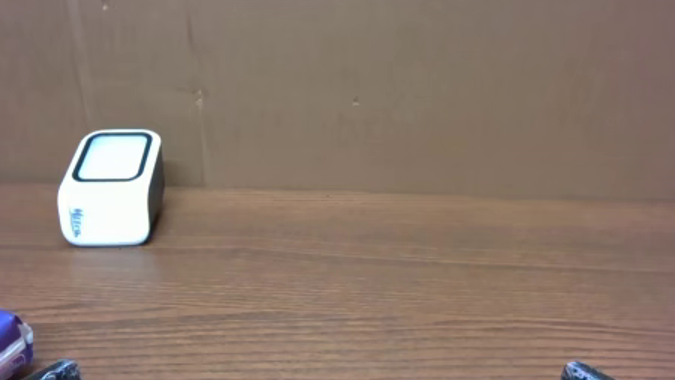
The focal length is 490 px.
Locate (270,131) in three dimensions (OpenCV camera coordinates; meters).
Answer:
(-0.085, -0.073, 0.615)

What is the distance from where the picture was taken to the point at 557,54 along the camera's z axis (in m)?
0.574

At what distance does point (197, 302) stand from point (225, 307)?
1.02 inches

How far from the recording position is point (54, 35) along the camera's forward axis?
0.571 m

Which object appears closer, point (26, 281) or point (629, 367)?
point (629, 367)

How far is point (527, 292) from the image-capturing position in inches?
17.56

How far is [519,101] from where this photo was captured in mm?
596

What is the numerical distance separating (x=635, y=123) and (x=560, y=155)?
91 millimetres

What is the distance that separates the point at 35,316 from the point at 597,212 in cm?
61.6

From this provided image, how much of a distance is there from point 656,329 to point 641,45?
33.4cm

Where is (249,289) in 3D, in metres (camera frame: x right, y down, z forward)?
(-0.080, 0.090, 0.434)

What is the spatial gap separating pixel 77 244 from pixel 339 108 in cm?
33.2

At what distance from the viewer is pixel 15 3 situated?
21.94 inches

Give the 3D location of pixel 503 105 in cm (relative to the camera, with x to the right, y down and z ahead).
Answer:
(19.9, -10.1, 59.9)

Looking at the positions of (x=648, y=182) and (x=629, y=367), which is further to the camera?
(x=648, y=182)

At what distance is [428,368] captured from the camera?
0.351m

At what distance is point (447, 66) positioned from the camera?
22.88 inches

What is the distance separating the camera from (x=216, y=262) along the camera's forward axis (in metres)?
0.475

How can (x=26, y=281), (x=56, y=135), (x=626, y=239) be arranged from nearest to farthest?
(x=26, y=281) → (x=626, y=239) → (x=56, y=135)

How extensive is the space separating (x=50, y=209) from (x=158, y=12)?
0.267 m

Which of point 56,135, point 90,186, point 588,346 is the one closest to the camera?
point 588,346

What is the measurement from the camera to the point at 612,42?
568 mm

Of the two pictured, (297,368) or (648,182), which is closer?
(297,368)
